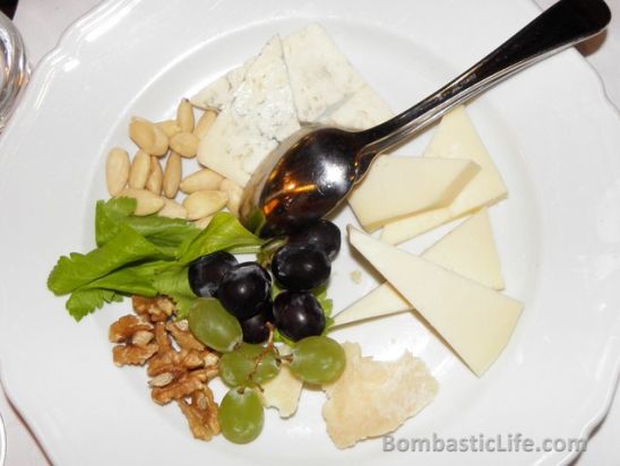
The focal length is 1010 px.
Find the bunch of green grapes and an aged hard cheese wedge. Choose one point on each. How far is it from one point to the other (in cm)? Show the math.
Bunch of green grapes: at (257, 367), depth ≈ 42.3 cm
Aged hard cheese wedge: at (447, 302), depth ≈ 43.3 cm
Offset across the image ≈ 8.5 cm
Depth offset = 43.3 - 42.3 = 1.0 cm
Total distance = sqrt(offset across the image^2 + depth offset^2) = sqrt(8.5^2 + 1.0^2) = 8.6 cm
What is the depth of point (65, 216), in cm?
44.9
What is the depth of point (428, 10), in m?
0.453
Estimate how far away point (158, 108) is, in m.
0.473
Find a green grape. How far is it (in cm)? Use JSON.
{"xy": [248, 365], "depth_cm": 42.3}
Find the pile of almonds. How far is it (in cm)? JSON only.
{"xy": [171, 177], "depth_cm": 46.5}
